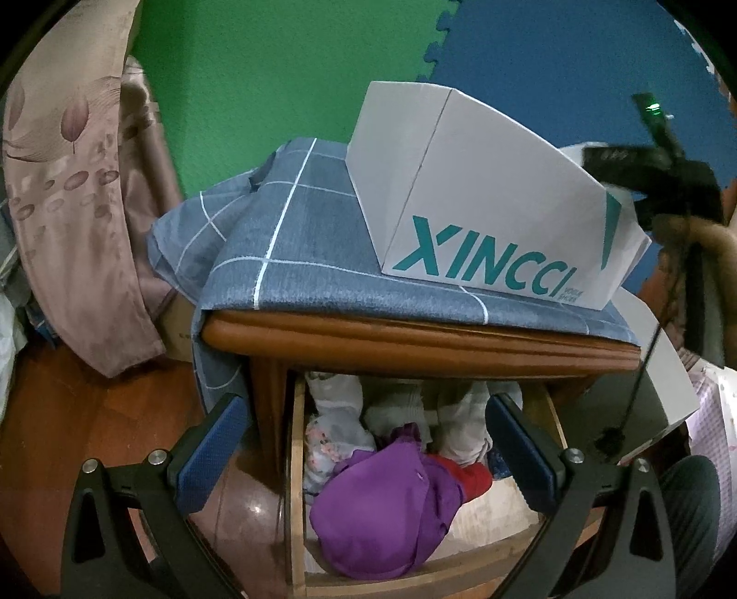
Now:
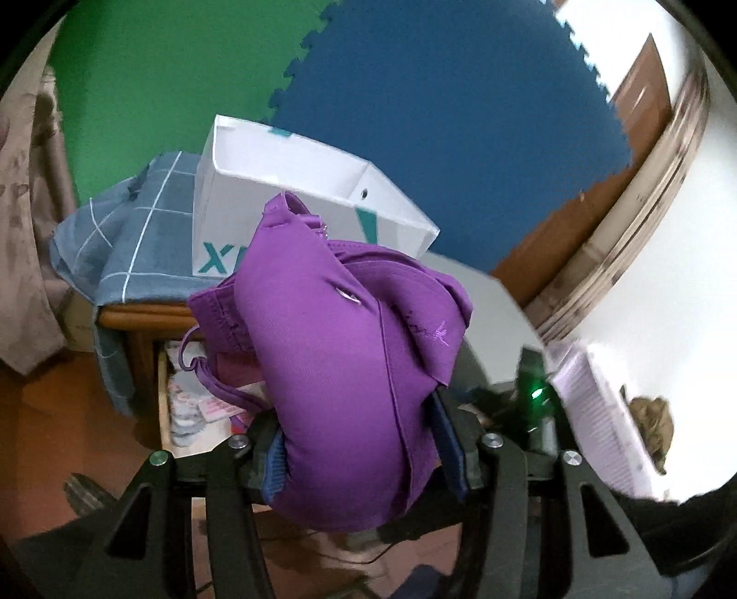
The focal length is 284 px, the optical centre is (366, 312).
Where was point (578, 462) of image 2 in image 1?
on the gripper
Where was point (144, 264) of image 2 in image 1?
[292, 249]
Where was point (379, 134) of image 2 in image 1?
[536, 130]
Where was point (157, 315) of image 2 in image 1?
[321, 336]
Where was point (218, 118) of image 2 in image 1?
[372, 85]
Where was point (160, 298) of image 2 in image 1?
[332, 306]
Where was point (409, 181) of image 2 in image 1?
hidden
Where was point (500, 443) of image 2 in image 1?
on the gripper
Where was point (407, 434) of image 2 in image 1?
moved
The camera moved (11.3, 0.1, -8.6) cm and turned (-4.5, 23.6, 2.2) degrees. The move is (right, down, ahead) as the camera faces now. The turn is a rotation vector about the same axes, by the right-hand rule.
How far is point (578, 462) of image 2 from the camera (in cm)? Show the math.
Same point in image 1: it moves with the camera, so can't triangulate
Depth ≈ 6.1 cm
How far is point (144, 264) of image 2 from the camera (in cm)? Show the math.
Same point in image 1: (292, 249)
Lens distortion: too large to triangulate
Depth ≈ 21.5 cm
